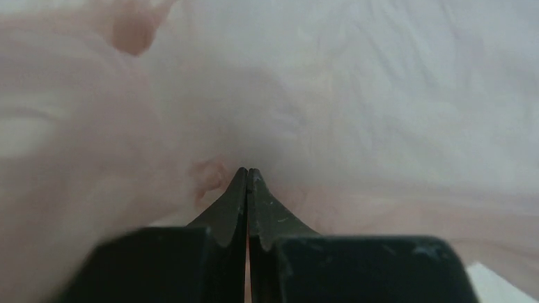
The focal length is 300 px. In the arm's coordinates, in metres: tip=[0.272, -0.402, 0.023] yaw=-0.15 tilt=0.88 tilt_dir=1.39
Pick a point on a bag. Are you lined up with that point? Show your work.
Bag: pixel (342, 79)
Going straight down, the gripper lands at: (248, 173)
Gap right in the image ≈ 0.048 m
Gap up in the image ≈ 0.049 m
Image right, in the arm's axes = (cos(yaw), sin(yaw)) = (cos(-0.15), sin(-0.15)) = (0.989, -0.149)
Image up, in the arm's axes = (-sin(yaw), cos(yaw)) = (0.149, 0.989)
Move = gap right × image right + gap up × image up = 0.048 × (0.989, -0.149) + 0.049 × (0.149, 0.989) = (0.055, 0.041) m
Goal = tip + move = (0.272, -0.402) + (0.055, 0.041) = (0.327, -0.361) m
Distance to move = √(0.055² + 0.041²) = 0.069 m
Lined up (within 0.02 m)? 0.069 ≥ 0.02, so no
